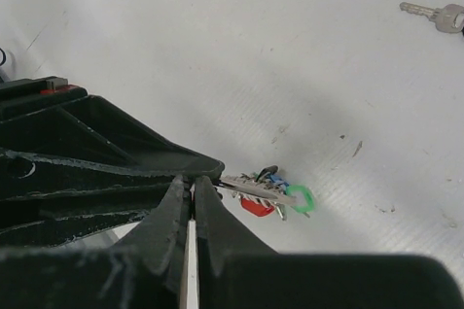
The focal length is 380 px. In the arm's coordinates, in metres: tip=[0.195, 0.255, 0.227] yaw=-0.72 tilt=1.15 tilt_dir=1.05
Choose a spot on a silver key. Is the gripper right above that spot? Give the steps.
Silver key: pixel (449, 18)
Going straight down, the gripper lands at: (292, 206)
Offset right in the image ≈ 0.140 m
Offset up in the image ≈ 0.152 m
Image right, in the arm's axes = (cos(yaw), sin(yaw)) = (cos(-0.72), sin(-0.72)) = (0.752, -0.659)
Image up, in the arm's axes = (-sin(yaw), cos(yaw)) = (0.659, 0.752)
Move = offset right · image right + offset up · image up = 0.140 · (0.752, -0.659) + 0.152 · (0.659, 0.752) = (0.205, 0.022) m
New position = tip + move = (0.195, 0.255) + (0.205, 0.022) = (0.400, 0.277) m
Distance to move = √(0.205² + 0.022²) = 0.206 m
Lined up (within 0.02 m)? 0.206 ≥ 0.02, so no
